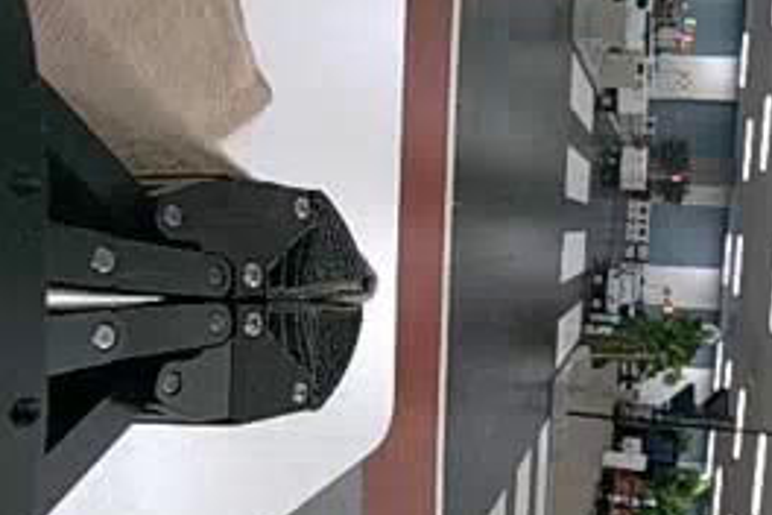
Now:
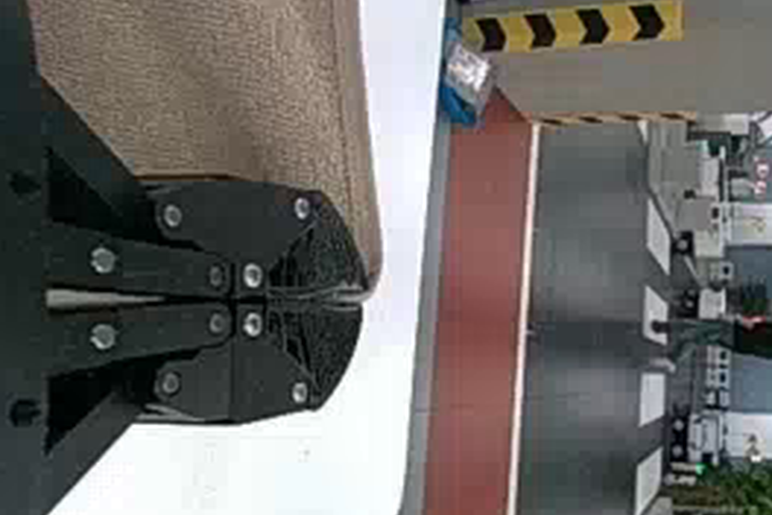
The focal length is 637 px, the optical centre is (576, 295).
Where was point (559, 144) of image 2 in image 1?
[481, 5]
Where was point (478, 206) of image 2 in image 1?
hidden
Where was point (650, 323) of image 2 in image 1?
[572, 183]
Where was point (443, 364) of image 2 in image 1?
hidden
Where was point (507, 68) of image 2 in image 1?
out of view
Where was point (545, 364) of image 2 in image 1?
[471, 226]
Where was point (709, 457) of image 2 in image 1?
[626, 309]
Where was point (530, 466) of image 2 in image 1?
[459, 328]
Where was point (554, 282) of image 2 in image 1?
[478, 151]
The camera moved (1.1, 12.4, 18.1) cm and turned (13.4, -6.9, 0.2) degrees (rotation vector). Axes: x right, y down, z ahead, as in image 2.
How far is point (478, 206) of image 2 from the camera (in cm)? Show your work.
Same point in image 1: hidden, so can't triangulate
Depth ≈ 264.9 cm
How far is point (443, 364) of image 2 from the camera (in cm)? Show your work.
Same point in image 1: hidden, so can't triangulate
Depth ≈ 239.0 cm
